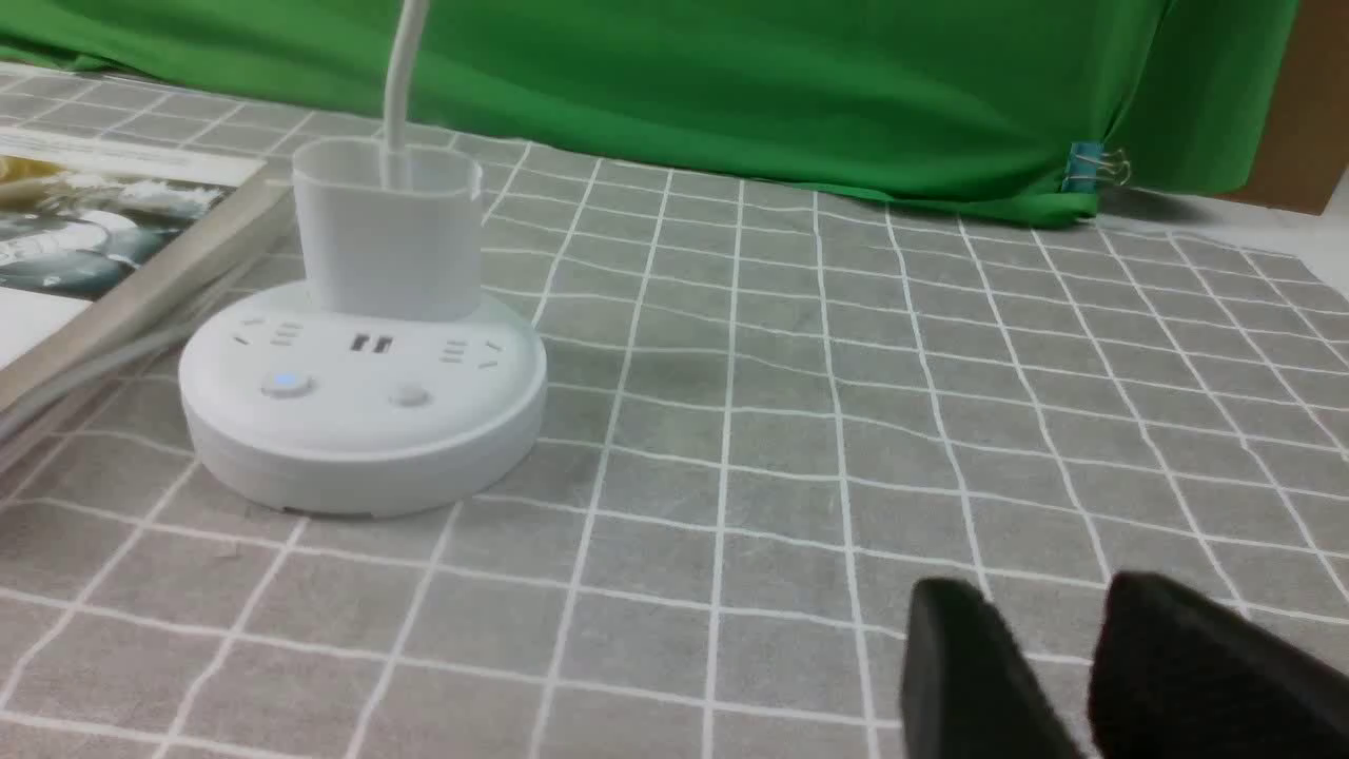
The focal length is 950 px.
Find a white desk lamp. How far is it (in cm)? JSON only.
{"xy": [365, 411], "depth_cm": 34.4}
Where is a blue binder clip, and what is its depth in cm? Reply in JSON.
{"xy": [1092, 168], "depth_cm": 65.9}
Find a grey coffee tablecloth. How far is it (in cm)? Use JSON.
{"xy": [738, 474], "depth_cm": 39.5}
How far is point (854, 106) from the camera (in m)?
0.655
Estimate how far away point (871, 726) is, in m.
0.300
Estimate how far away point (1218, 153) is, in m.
0.685
